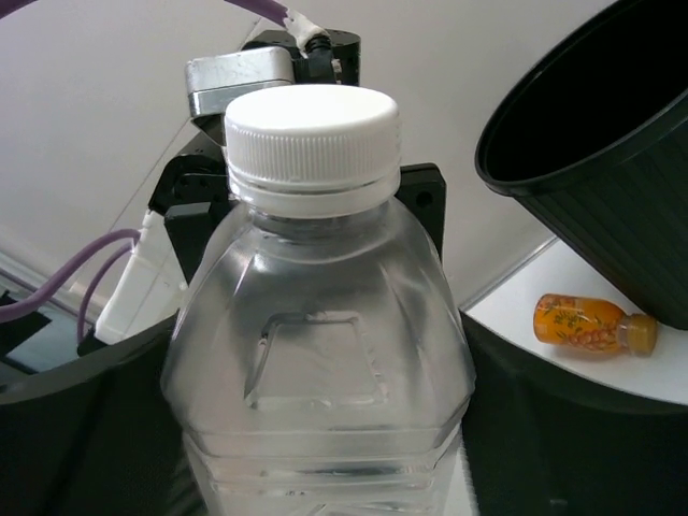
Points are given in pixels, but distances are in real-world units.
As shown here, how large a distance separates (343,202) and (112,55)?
665mm

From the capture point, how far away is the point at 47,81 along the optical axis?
60.7 cm

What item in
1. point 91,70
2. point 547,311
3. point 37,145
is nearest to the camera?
point 547,311

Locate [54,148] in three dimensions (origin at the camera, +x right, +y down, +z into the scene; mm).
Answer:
(-458, -183, 657)

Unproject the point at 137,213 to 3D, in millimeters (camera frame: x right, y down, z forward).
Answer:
(-352, -87, 711)

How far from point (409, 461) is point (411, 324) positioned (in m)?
0.04

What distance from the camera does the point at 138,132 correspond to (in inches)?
25.35

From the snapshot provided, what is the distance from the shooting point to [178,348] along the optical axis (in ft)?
0.34

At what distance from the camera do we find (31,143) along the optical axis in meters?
0.65

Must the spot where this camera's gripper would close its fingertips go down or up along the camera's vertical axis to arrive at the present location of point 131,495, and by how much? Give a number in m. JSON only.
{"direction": "down", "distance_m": 0.036}

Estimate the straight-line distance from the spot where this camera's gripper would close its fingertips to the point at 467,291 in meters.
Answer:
0.72

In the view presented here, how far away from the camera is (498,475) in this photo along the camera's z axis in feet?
0.31

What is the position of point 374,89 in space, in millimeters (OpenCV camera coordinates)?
(46, -267, 641)

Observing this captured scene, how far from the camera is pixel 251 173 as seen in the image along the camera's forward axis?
8.6 centimetres

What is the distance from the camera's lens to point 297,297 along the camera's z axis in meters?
0.09

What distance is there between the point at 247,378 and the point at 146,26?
2.109ft

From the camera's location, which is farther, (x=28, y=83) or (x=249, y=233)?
(x=28, y=83)

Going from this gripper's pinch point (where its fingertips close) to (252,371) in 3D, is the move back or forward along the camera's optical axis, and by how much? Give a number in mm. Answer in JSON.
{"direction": "back", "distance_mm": 52}

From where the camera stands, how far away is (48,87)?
61.2 cm

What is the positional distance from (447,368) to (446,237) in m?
0.69

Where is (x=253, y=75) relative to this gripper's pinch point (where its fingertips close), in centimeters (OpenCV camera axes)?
(-2.8, -8.8, 1.0)

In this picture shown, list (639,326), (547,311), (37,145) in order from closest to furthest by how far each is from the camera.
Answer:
(639,326), (547,311), (37,145)

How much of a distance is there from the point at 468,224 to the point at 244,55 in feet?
2.13

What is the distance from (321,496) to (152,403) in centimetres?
5.0

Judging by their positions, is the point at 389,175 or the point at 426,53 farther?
the point at 426,53

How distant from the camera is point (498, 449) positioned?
94 millimetres

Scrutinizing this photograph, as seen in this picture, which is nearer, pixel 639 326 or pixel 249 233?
pixel 249 233
